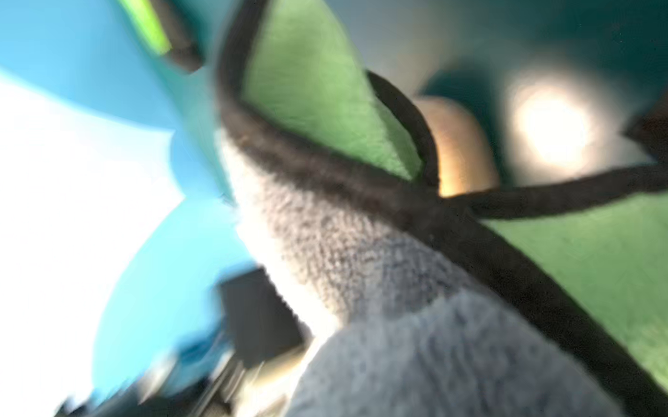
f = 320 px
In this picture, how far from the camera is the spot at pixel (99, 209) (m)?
0.602
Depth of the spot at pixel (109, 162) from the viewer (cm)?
58.5
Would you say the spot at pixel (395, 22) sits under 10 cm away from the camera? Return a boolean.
false
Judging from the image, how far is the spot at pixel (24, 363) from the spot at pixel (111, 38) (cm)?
51.8
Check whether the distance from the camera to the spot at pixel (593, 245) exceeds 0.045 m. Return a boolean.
true
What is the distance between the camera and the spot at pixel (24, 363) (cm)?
60.3
